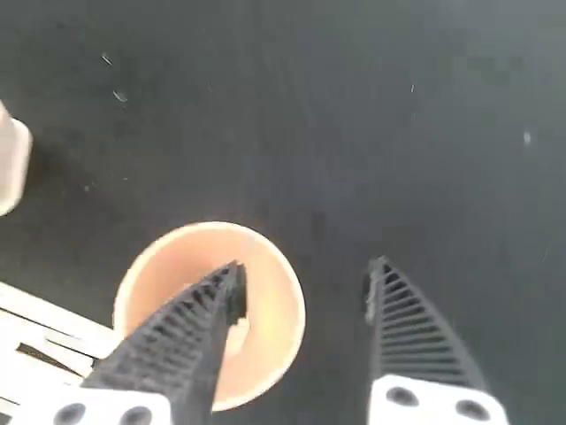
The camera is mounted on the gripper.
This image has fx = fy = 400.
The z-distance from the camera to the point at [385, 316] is 10 cm.
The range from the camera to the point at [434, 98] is 35 cm.
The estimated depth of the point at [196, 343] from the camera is 9 cm.
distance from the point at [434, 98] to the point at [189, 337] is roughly 32 cm
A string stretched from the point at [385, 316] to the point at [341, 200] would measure 21 cm.
